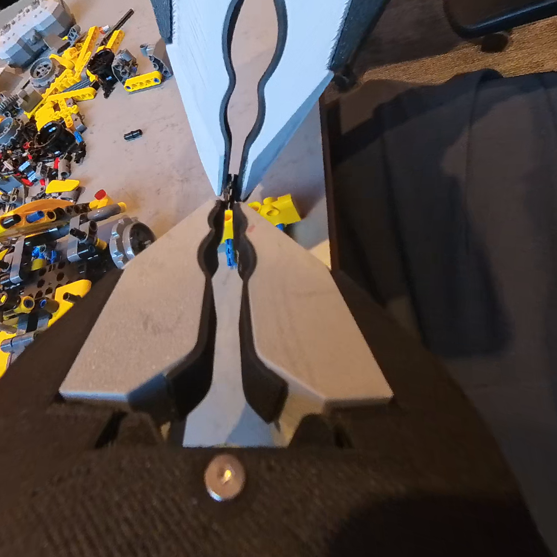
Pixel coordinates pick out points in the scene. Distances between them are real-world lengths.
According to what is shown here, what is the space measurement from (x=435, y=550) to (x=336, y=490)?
13 millimetres

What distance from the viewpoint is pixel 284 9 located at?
10.9 cm

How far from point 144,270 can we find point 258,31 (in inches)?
10.46

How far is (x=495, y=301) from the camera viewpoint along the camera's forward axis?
23.6 centimetres

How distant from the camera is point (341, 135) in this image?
317mm

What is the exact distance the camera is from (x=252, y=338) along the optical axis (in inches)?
3.06

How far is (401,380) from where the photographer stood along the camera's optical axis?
74 millimetres

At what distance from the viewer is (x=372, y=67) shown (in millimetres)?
1027

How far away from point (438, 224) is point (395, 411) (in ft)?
0.725

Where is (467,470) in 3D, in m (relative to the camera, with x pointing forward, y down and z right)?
(0.063, 0.029, 0.029)

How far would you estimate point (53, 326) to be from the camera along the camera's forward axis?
73 millimetres

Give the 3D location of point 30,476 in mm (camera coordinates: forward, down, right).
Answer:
(52, 30, -39)

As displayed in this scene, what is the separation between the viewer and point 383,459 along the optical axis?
0.063 metres

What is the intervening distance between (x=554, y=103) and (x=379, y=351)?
28.8 centimetres

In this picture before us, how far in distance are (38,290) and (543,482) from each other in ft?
0.962

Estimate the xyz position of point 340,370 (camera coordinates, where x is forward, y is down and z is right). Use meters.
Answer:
(0.074, 0.017, 0.011)

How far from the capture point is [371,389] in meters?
0.072
